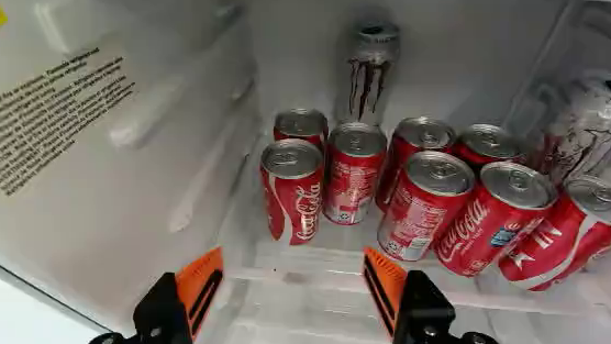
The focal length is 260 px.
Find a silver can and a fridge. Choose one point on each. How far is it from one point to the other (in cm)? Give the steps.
Silver can: pixel (366, 69), depth ≈ 30.2 cm
Fridge: pixel (134, 58), depth ≈ 15.4 cm
Gap across the image ≈ 19.3 cm
Depth gap = 30.2 − 15.4 = 14.8 cm
Straight-line distance = √(gap across the image² + depth gap²) = √(19.3² + 14.8²) = 24.3 cm
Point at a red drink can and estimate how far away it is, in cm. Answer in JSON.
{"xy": [435, 180], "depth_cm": 21.0}
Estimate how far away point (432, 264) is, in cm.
26.9
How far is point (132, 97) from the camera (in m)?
0.156
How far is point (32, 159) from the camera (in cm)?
10.5
